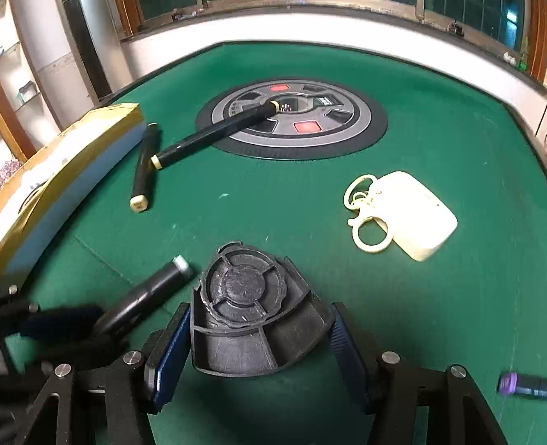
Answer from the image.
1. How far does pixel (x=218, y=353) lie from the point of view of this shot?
90 mm
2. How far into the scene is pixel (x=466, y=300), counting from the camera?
123 mm
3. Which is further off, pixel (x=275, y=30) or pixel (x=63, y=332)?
Pixel (x=275, y=30)
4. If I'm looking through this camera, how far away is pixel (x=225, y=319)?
99 mm
